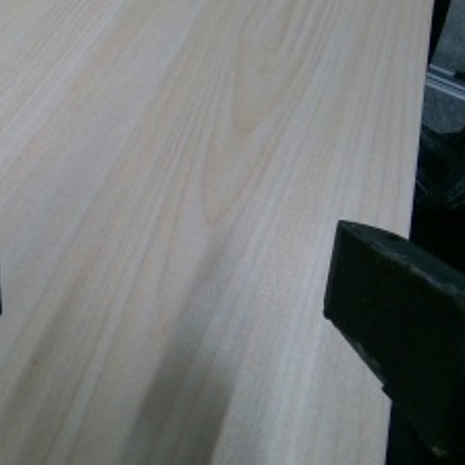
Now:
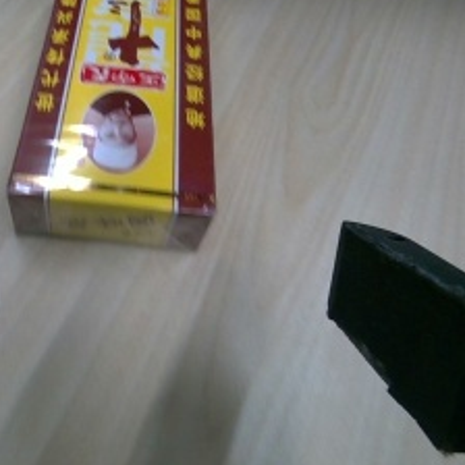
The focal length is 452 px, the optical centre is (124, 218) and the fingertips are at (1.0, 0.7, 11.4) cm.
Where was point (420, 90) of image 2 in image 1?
[358, 37]
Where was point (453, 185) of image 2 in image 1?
[383, 120]
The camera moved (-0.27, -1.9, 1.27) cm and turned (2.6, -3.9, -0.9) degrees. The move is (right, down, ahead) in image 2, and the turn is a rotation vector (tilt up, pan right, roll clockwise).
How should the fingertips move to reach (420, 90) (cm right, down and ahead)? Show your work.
Same point in image 1: (358, 37)
Lens distortion: small
Corrected for the turn = (358, 37) rotated by (-2.6, 3.9, 0.9) degrees = (397, 58)
Parallax in y = 58 − 90 = -32 px
Pixels from centre = 58 − 218 = -160 px
Depth = (focal length × move down − pixels from centre × move ahead) / parallax = (452 × (-1.9) − (-160) × 1.27) / (-32) = (-858.8 − (-203.2)) / (-32) = -655.6 / (-32) = 20.5 cm
Right of the camera ≈ 13.6 cm
Down from the camera ≈ -5.9 cm
Offset = (right, down, depth) − fingertips = (13.6, -5.9, 20.5) − (1.0, 0.7, 11.4) = (12.6, -6.6, 9.1) cm
If I closed now, would that point be between the fingertips? no
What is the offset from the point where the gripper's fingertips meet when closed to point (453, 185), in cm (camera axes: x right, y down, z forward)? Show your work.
Same point in image 1: (383, 120)
Lens distortion: small
Corrected for the turn = (383, 120) rotated by (-2.6, 3.9, 0.9) degrees = (424, 142)
Parallax in y = 142 − 185 = -43 px
Pixels from centre = 142 − 218 = -76 px
Depth = (focal length × move down − pixels from centre × move ahead) / parallax = (452 × (-1.9) − (-76) × 1.27) / (-43) = (-858.8 − (-96.52)) / (-43) = -762.28 / (-43) = 17.7 cm
Right of the camera = (x − centre x) × depth / focal length = (453 − 124) × 17.7 / 452 = 12.9 cm
Down from the camera = (y − centre y) × depth / focal length = (185 − 218) × 17.7 / 452 = -1.3 cm
Offset = (right, down, depth) − fingertips = (12.9, -1.3, 17.7) − (1.0, 0.7, 11.4) = (11.9, -2.0, 6.3) cm
If I closed now, would that point be between the fingertips? no
